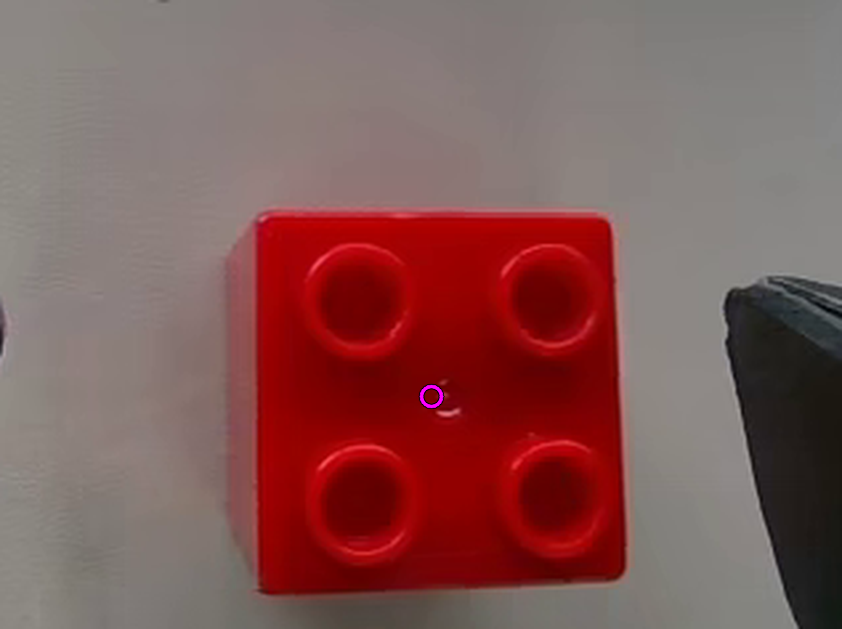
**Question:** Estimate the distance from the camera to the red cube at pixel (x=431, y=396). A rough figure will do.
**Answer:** Around 4in

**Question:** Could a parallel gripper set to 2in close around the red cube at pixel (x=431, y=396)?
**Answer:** Yes

